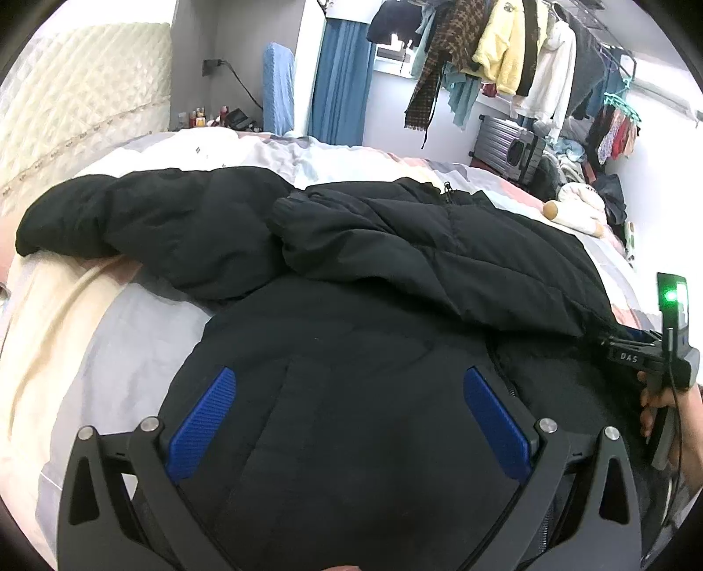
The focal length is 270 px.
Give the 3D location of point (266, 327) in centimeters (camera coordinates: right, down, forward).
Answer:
(-6.2, 2.9, 19.5)

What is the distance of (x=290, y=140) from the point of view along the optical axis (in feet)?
2.312

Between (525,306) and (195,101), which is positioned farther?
(195,101)

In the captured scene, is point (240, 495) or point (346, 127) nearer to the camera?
point (240, 495)

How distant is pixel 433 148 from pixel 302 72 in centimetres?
129.4

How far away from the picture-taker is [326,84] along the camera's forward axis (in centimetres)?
148.1

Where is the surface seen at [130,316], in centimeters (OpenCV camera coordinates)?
(-22.6, 2.9, 21.0)

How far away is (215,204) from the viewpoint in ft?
0.834

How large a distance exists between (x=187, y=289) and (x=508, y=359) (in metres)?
0.327

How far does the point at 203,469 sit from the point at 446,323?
0.728 ft

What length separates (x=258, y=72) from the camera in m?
0.874

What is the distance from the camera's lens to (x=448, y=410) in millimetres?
157

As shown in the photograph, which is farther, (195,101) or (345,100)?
(345,100)

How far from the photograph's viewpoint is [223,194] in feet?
0.865

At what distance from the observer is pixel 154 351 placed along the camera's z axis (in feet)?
0.635

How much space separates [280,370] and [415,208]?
0.211m

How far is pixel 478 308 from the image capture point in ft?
0.744

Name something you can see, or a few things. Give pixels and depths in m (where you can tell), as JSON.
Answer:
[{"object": "large black puffer jacket", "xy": [352, 272], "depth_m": 0.226}, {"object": "padded headboard", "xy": [84, 97]}, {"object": "grey suitcase", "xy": [505, 145], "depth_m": 1.457}, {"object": "clothes rack", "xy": [505, 48]}]
